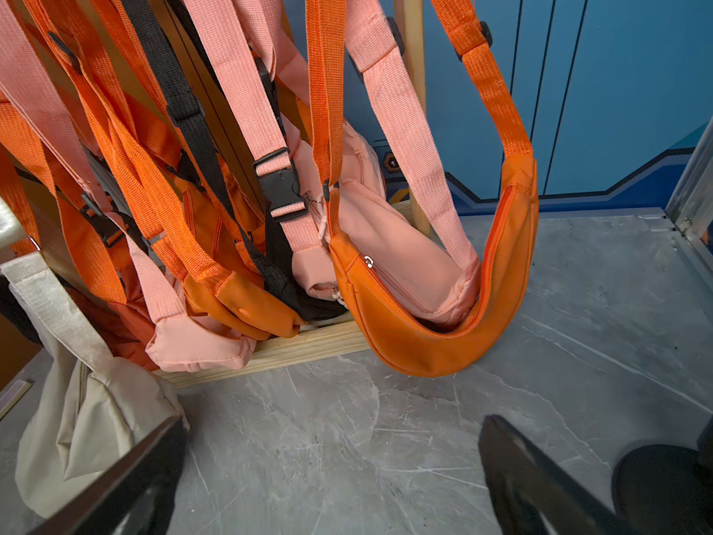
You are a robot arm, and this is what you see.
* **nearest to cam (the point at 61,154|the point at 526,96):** the point at 61,154
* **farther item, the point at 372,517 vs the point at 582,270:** the point at 582,270
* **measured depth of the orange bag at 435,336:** 31.9 cm
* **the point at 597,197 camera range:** 56.0 cm
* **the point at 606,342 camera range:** 39.3 cm
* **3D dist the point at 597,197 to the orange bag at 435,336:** 45.5 cm
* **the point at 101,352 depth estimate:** 30.3 cm
